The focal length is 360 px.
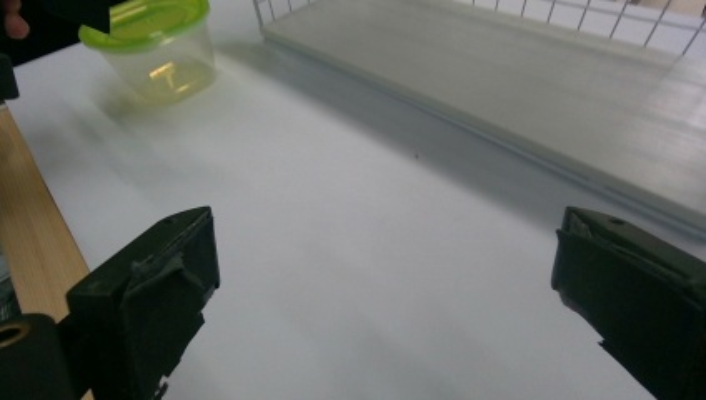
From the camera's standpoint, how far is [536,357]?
0.518ft

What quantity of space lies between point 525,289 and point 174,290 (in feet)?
0.541

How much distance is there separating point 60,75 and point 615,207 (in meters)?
0.503

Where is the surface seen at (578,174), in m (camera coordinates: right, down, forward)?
(0.135, -0.016, 0.214)

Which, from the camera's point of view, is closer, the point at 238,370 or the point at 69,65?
the point at 238,370

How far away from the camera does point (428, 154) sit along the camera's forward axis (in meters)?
0.248

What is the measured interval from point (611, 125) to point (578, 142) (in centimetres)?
2.9

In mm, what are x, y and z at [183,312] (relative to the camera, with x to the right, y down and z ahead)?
(-34, 23, 74)

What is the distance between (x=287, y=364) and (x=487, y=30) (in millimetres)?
311

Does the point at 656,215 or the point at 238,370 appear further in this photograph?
the point at 656,215

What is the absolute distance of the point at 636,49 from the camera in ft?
0.914

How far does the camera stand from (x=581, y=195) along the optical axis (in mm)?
212

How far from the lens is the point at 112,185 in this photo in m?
0.260

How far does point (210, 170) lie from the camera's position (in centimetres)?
26.1

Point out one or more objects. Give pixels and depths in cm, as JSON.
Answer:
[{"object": "tub", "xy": [162, 45], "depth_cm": 27.7}]

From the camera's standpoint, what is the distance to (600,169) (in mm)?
204

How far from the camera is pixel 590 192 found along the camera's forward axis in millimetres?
213

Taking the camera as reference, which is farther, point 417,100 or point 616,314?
point 417,100
